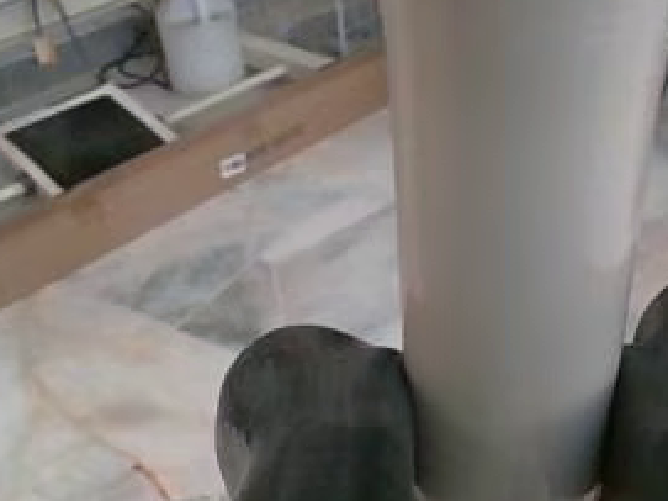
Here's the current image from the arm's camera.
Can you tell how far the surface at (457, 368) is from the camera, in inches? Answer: roughly 3.4 inches
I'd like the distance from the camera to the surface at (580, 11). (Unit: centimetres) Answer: roughly 6.6 centimetres
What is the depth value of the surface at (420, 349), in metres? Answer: roughly 0.090 metres
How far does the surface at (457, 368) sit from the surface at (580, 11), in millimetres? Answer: roughly 33 millimetres
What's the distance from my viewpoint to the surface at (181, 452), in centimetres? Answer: roughly 119.0 centimetres
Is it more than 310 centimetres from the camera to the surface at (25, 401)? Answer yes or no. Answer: no
